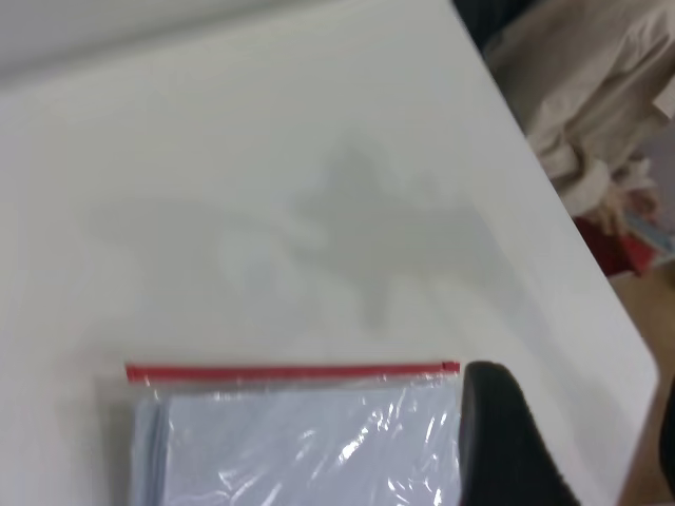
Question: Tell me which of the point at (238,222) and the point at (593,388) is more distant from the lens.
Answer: the point at (593,388)

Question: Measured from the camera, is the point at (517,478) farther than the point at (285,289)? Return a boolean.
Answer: false

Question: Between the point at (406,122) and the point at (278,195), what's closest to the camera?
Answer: the point at (278,195)

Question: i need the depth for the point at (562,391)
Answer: 699 millimetres

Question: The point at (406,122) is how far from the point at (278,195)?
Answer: 210 millimetres

